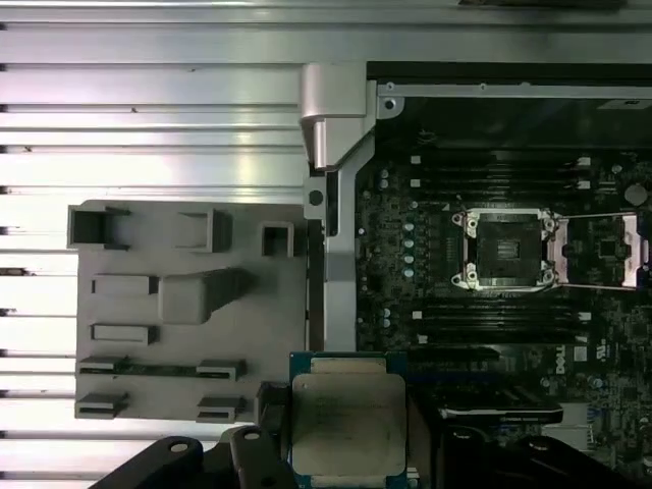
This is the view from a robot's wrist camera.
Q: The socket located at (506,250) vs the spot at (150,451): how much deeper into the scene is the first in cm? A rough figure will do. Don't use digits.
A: Twenty-six centimetres.
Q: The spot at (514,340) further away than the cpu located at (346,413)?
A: Yes.
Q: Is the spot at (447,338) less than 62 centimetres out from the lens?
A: Yes.
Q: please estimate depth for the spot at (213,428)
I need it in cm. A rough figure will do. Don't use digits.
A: Thirty-nine centimetres.
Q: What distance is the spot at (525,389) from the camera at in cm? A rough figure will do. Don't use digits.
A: Thirty-three centimetres.
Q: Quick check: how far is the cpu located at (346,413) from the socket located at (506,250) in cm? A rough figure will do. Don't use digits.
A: Twenty-seven centimetres.
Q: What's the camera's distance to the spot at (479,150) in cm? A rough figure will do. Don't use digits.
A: Thirty-six centimetres.
